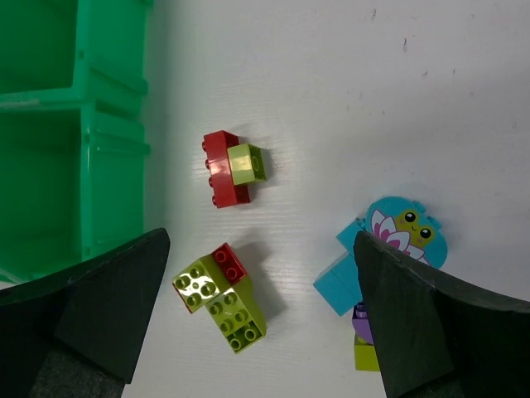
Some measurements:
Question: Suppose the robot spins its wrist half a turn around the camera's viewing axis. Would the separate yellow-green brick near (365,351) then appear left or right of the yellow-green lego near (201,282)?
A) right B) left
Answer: B

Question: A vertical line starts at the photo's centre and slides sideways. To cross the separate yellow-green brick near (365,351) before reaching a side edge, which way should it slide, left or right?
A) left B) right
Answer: B

